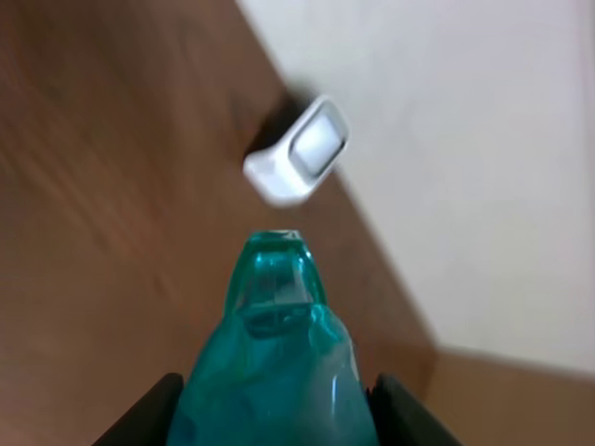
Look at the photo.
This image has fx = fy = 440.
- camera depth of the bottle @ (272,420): 0.072 metres.
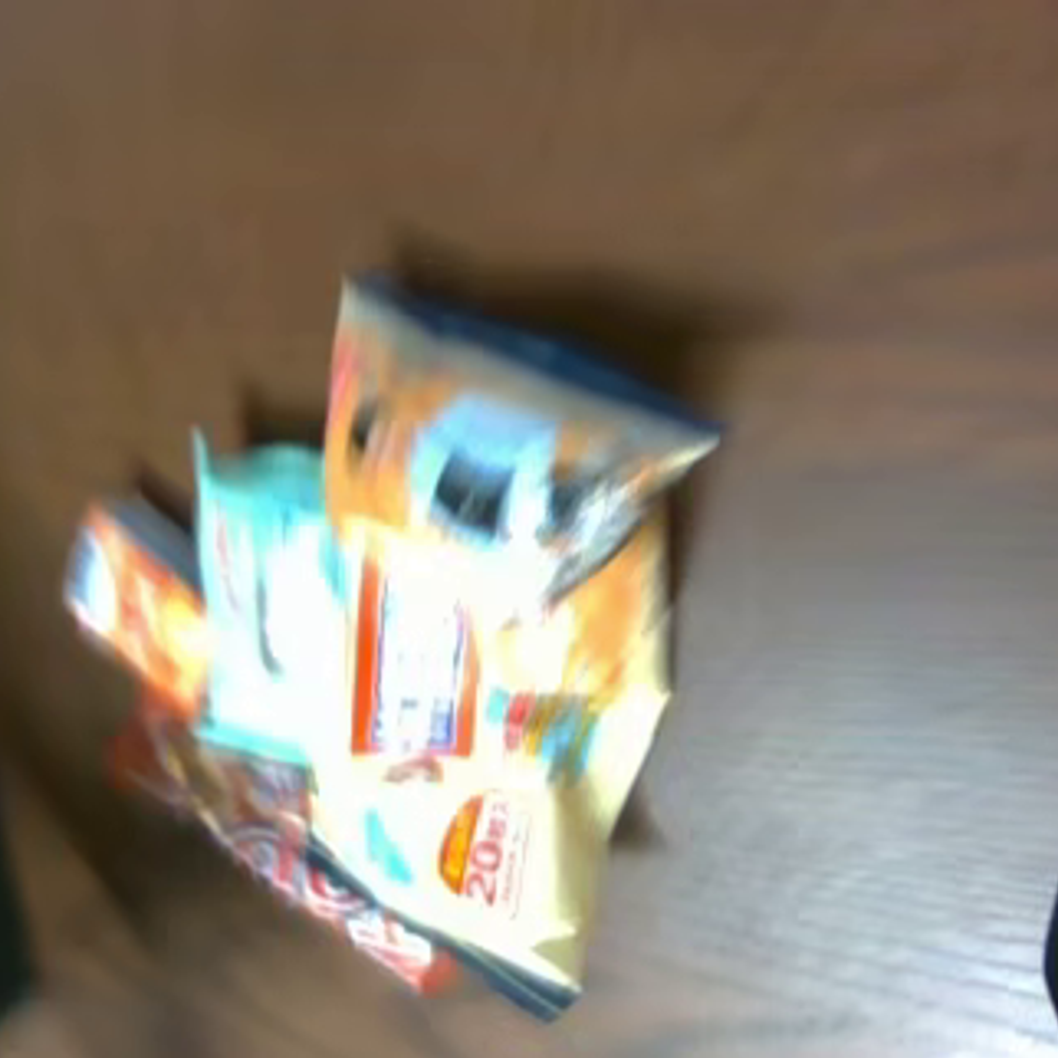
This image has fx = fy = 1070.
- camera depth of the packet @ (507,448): 0.289 metres.
